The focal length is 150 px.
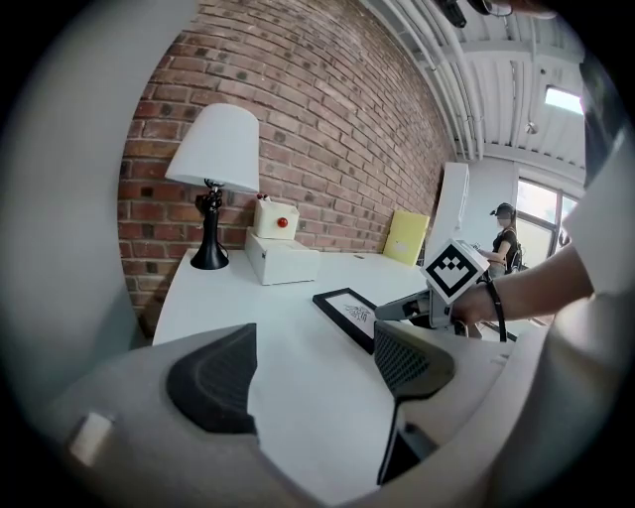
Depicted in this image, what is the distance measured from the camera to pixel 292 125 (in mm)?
428

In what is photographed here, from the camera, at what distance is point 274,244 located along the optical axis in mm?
356

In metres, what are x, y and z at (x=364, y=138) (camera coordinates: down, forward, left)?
(-0.565, 0.614, -0.236)

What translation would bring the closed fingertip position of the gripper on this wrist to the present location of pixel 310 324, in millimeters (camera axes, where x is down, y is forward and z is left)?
(65, 121, 19)

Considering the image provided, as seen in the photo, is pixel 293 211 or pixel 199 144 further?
pixel 293 211

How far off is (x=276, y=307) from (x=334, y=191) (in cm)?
54.6

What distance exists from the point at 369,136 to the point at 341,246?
59.6cm

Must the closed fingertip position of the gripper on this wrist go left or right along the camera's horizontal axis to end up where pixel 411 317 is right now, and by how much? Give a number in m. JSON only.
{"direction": "right", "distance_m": 0.142}

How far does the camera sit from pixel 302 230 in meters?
0.605

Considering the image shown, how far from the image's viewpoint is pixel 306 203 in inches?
22.58

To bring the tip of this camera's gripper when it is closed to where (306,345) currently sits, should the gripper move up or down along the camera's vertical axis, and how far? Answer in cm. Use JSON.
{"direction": "down", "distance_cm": 7.6}

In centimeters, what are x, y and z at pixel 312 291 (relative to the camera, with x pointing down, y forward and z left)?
(8.8, 33.7, 1.0)

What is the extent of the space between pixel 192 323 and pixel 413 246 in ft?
3.434

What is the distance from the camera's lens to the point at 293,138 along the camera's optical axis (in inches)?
17.68

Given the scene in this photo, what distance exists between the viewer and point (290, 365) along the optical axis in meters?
0.154

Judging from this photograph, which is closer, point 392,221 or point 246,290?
point 246,290

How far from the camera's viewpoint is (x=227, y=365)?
5.1 cm

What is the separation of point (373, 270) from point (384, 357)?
22.26 inches

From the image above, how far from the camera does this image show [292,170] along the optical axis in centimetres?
49.3

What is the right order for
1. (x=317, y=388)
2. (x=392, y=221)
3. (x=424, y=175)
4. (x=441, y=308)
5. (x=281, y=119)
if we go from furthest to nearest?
(x=424, y=175), (x=392, y=221), (x=281, y=119), (x=441, y=308), (x=317, y=388)

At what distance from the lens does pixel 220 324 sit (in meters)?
0.182

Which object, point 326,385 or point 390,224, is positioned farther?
point 390,224

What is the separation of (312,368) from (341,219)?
0.642 m

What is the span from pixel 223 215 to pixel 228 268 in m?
0.188

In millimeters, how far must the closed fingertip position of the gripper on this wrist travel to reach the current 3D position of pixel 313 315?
159

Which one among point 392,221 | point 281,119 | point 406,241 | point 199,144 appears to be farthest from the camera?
point 392,221

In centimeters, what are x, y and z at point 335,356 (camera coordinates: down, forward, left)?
(14.2, 18.0, -2.6)
